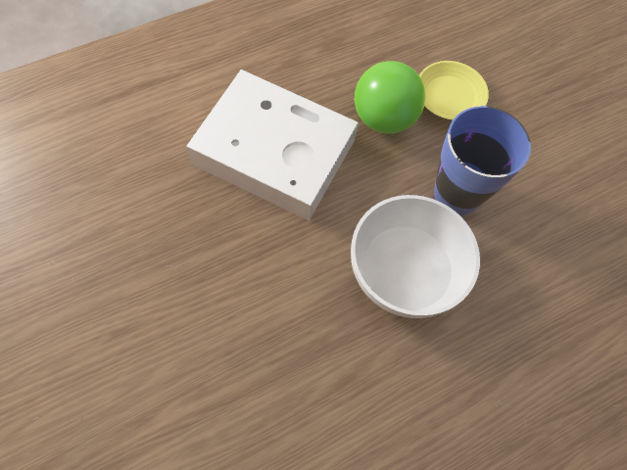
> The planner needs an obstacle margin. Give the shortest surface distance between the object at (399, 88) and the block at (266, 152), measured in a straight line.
0.6 centimeters
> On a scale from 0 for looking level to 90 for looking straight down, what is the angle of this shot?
66 degrees
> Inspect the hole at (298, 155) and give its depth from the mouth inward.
0.4 centimeters
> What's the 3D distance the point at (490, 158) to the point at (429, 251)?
8.6 centimeters
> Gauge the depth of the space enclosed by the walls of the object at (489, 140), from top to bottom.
7.6 centimeters
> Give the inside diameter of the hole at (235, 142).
0.6 centimeters
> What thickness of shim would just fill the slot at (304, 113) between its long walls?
0.9 centimeters
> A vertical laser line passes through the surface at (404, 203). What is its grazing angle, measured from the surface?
9 degrees
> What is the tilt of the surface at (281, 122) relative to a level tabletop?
0 degrees
